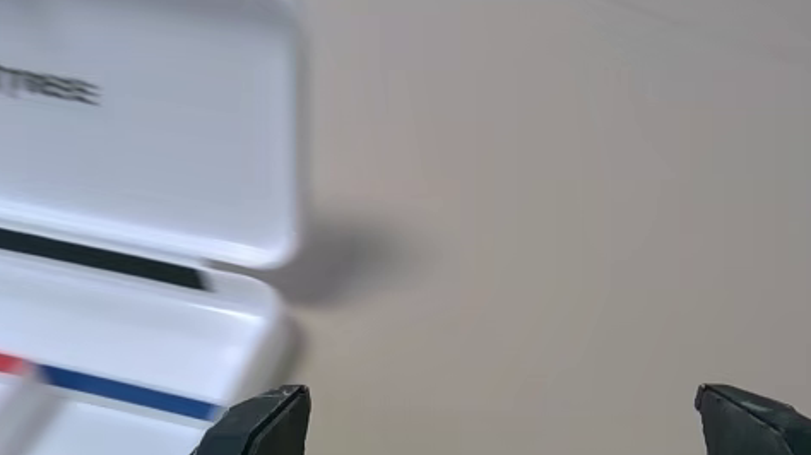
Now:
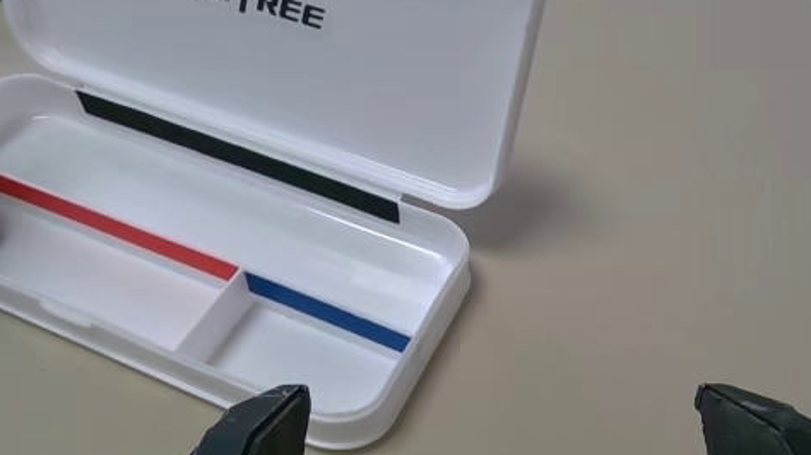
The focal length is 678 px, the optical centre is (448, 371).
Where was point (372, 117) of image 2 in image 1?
[164, 187]
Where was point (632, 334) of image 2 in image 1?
[458, 368]
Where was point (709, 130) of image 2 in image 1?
[516, 162]
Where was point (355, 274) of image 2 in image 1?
[165, 350]
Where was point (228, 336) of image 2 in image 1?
[26, 436]
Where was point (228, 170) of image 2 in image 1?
[20, 260]
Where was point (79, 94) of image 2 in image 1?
out of view
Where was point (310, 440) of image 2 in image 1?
out of view
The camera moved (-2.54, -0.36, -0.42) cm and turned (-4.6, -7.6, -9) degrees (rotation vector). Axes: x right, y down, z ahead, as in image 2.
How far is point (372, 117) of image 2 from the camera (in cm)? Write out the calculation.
Same point in image 1: (164, 187)
Lens distortion: small
Corrected for the turn = (164, 187) rotated by (4.6, 7.6, 9) degrees = (294, 101)
Shift in x = 294 - 372 = -78 px
Pixels from centre = 294 - 448 = -154 px
Depth = (focal length * move right - pixels from centre * move ahead) / shift = (678 * (-2.54) - (-154) * (-0.42)) / (-78) = (-1722.12 - 64.68) / (-78) = -1786.8 / (-78) = 22.9 cm
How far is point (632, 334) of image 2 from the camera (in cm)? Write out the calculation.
Same point in image 1: (458, 368)
Lens distortion: small
Corrected for the turn = (458, 368) rotated by (4.6, 7.6, 9) degrees = (553, 322)
Shift in x = 553 - 632 = -79 px
Pixels from centre = 553 - 448 = 105 px
Depth = (focal length * move right - pixels from centre * move ahead) / shift = (678 * (-2.54) - 105 * (-0.42)) / (-79) = (-1722.12 - (-44.1)) / (-79) = -1678.02 / (-79) = 21.2 cm
